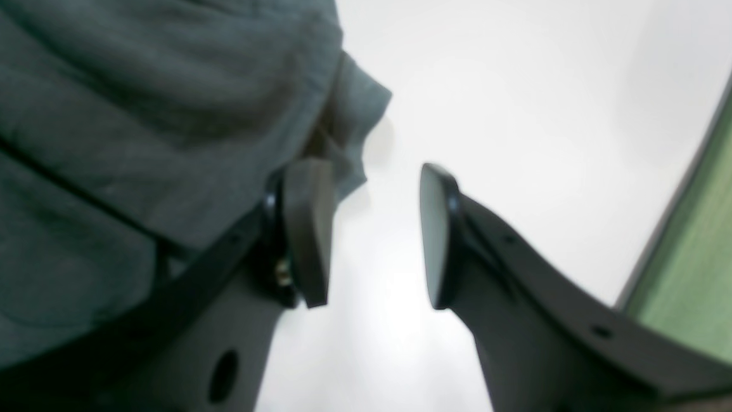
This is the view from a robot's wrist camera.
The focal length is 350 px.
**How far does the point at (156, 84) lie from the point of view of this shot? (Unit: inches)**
5.2 inches.

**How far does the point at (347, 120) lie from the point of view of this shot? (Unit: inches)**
5.6 inches.

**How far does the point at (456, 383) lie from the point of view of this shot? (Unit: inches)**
7.5 inches.

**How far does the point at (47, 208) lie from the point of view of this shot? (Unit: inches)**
4.8 inches.

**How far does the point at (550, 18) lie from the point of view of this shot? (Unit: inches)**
7.5 inches.

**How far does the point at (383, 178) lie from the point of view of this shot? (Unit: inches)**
6.6 inches.

